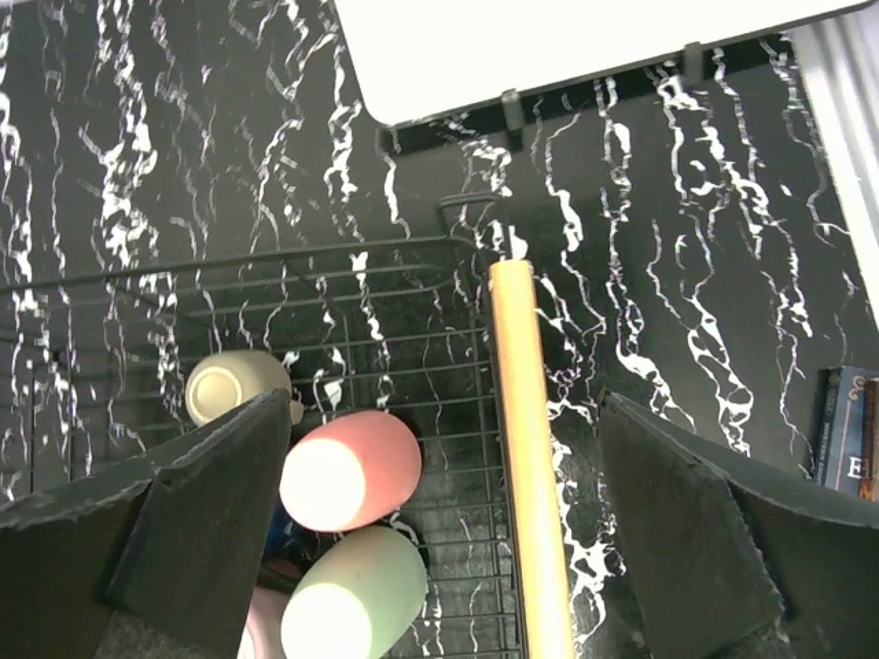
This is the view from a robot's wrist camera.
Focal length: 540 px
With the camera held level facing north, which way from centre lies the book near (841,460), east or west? East
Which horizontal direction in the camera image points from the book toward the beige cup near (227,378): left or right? Left
